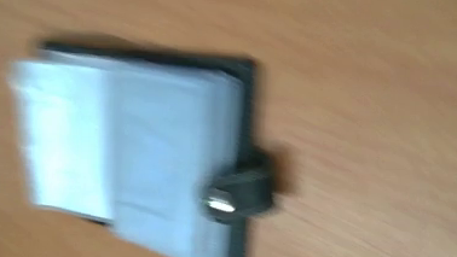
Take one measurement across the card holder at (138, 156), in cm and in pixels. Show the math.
True size ~ 10.6 cm
Opposite edges: (133, 242), (155, 48)
Apparent size = sqrt((155 - 133)**2 + (242 - 48)**2) = 195 px
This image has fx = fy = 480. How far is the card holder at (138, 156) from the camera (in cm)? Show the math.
Depth = focal length * true size / apparent size = 480 * 10.6 / 195 = 26.1 cm
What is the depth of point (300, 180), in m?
0.219
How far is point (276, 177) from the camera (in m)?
0.226
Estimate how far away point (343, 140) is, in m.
0.202
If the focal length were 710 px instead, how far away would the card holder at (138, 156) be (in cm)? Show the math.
Depth = focal length * true size / apparent size = 710 * 10.6 / 195 = 38.6 cm
